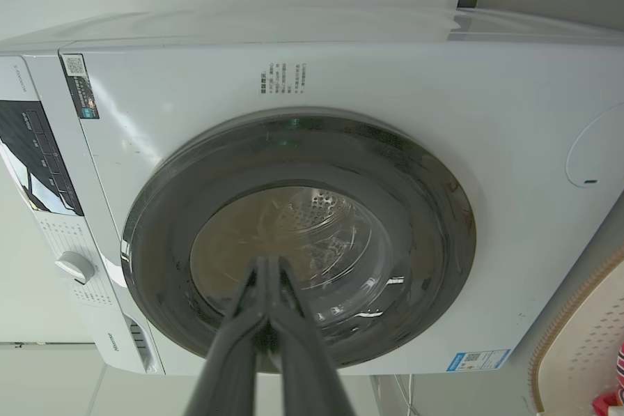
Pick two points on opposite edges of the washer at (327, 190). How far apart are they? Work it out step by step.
Physical size ≈ 81.3 cm
Opposite edges: (20, 192), (622, 189)
Size in pixels = √((622 - 20)² + (192 - 189)²) = 602 px
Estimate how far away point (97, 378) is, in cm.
148.2
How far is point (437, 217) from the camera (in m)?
0.425
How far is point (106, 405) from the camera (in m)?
1.390
